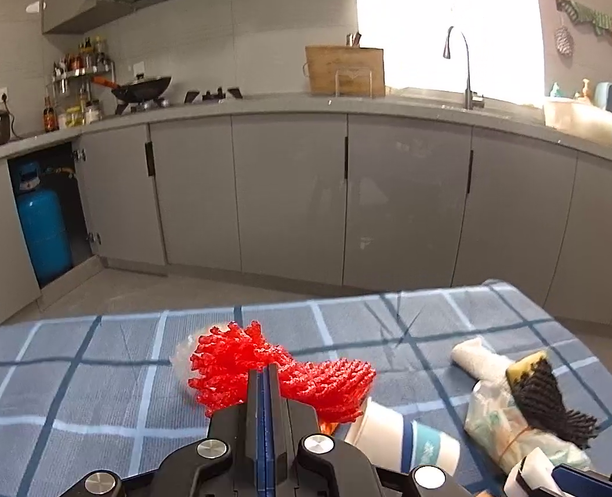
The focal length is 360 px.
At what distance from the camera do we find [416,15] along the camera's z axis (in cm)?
142.3

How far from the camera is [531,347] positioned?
0.415 meters

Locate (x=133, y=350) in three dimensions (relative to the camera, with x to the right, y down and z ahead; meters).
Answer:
(-0.214, 0.126, 0.397)

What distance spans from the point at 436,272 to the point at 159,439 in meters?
1.204

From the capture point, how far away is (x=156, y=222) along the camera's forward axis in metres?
1.525

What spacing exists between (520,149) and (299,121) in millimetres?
784

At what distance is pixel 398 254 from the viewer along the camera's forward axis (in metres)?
1.315

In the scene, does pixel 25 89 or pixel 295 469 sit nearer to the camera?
pixel 295 469

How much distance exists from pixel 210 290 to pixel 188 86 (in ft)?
3.871

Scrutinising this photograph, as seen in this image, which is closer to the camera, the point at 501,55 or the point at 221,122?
the point at 221,122

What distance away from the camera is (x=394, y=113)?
111.7cm

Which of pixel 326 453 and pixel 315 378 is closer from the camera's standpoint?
pixel 326 453

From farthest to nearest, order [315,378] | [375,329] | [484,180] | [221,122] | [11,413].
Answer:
[221,122], [484,180], [375,329], [11,413], [315,378]

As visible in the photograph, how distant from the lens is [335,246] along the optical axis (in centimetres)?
136.5

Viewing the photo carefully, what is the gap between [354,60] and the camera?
1.462 metres

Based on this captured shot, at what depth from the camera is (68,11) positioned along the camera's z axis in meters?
1.405

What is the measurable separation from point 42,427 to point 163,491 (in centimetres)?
34.1

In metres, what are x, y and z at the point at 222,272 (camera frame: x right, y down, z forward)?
(-0.367, 0.103, 1.549)

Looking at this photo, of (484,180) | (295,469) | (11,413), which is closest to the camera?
(295,469)

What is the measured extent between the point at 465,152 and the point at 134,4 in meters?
1.978

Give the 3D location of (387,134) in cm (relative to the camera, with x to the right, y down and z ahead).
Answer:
(28.3, -38.9, 115.7)

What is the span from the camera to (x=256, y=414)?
0.295 ft

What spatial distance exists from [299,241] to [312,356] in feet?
3.308
